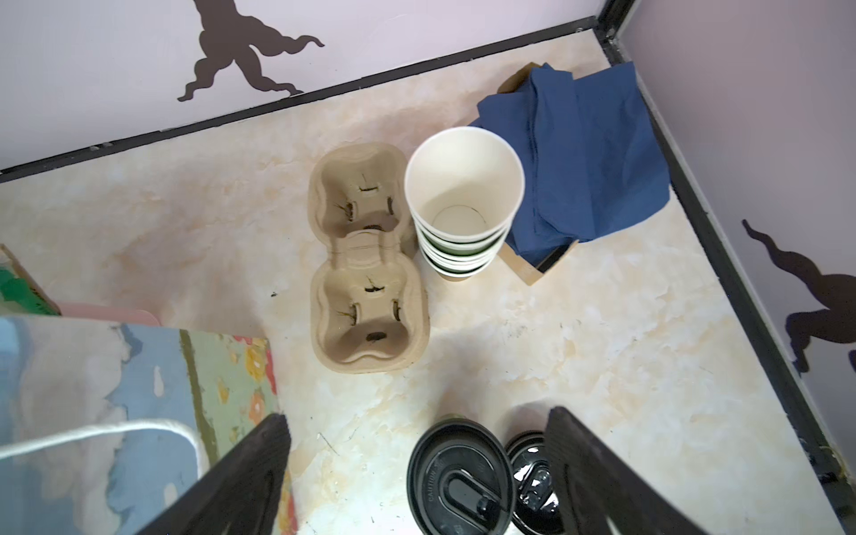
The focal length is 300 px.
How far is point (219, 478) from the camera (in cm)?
6.7
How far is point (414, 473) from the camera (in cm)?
25.1
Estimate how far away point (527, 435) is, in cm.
32.3
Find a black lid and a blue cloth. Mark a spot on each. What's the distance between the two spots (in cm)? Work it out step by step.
Black lid: pixel (459, 471), depth ≈ 23.8 cm
Blue cloth: pixel (578, 130), depth ≈ 37.5 cm
Offset across the image ≈ 34.9 cm
Depth offset = 37.5 − 23.8 = 13.7 cm
Straight-line distance = √(offset across the image² + depth offset²) = √(34.9² + 13.7²) = 37.5 cm
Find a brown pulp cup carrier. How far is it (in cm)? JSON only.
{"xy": [370, 299], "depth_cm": 32.3}
